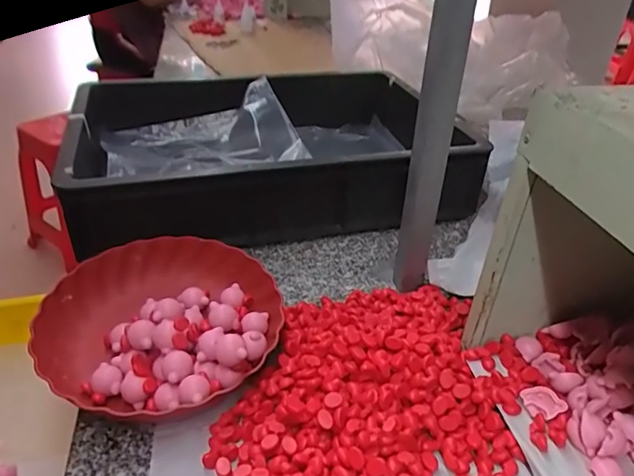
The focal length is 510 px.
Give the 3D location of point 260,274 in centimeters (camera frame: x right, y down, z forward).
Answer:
(-6.7, 4.3, 59.9)

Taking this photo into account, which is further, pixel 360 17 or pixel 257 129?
pixel 360 17

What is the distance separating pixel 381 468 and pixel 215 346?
187 millimetres

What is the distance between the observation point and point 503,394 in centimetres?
47.8

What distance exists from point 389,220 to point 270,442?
0.406 meters

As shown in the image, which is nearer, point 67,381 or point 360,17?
point 67,381

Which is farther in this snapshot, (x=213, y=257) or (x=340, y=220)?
(x=340, y=220)

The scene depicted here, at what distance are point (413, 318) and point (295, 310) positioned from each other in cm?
13.5

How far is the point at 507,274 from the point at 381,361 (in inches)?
5.77

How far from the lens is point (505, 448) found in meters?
0.449

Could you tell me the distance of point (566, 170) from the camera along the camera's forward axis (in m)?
0.378

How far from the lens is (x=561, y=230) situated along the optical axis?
1.525ft

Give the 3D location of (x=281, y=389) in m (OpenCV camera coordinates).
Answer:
(-0.034, 0.145, 0.486)

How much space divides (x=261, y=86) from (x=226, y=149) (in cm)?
15.3

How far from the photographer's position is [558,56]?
1.289 metres

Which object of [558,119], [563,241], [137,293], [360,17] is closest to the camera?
[558,119]

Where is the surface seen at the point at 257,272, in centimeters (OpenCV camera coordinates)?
(-7.1, 4.1, 60.8)

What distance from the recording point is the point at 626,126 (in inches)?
13.04

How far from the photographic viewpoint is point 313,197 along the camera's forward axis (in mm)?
666

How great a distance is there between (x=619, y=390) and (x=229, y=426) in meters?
0.351

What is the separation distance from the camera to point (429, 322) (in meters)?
0.564

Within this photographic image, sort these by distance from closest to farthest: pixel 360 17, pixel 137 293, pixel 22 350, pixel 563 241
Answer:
pixel 563 241
pixel 137 293
pixel 22 350
pixel 360 17

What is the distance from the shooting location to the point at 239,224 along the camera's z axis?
65.0 centimetres
